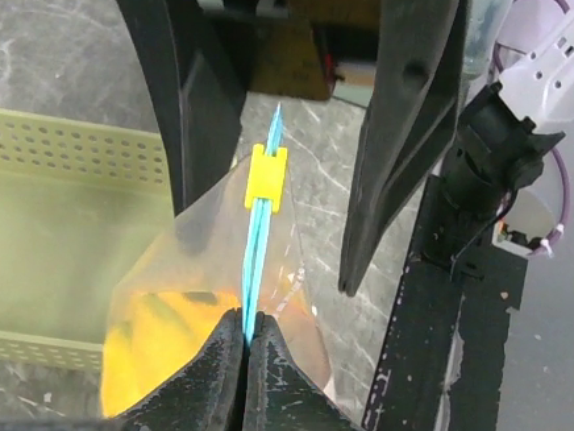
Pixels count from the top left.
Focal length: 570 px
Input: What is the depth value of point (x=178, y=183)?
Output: 211 millimetres.
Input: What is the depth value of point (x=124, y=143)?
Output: 525 millimetres.
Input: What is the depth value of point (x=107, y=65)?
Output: 673 millimetres.
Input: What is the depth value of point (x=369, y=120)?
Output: 181 millimetres.
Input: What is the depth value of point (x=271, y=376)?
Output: 97 millimetres.
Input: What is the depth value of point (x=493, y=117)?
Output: 527 millimetres.
